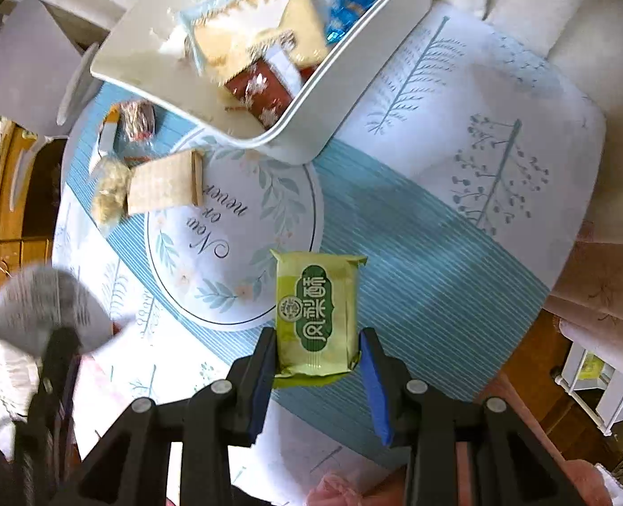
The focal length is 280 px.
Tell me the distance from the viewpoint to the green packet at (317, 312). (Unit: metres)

0.115 metres

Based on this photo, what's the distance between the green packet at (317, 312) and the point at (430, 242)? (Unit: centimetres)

12.4 centimetres

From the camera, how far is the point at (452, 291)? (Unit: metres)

0.192 metres

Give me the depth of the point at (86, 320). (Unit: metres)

0.338 metres

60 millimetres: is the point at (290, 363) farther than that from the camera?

yes

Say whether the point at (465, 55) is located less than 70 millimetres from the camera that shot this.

no

